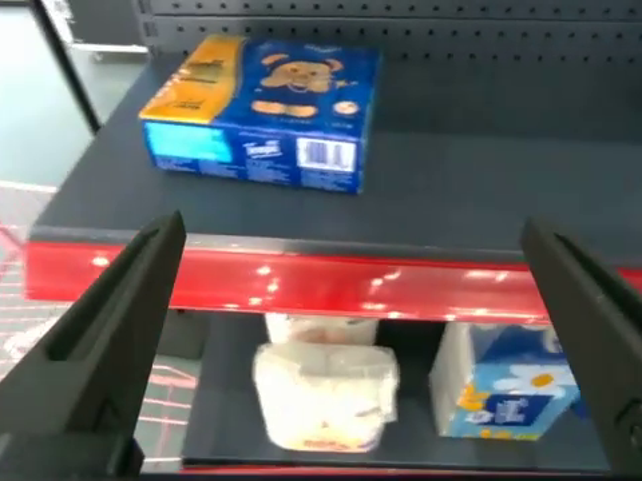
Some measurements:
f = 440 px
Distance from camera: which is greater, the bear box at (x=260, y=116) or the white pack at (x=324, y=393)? The more distant is the white pack.
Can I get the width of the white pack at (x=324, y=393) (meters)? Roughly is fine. The white pack at (x=324, y=393): about 0.17 m.
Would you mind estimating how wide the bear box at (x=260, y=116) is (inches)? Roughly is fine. Close to 6 in.
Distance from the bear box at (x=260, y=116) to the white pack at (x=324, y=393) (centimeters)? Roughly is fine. Around 33 cm.
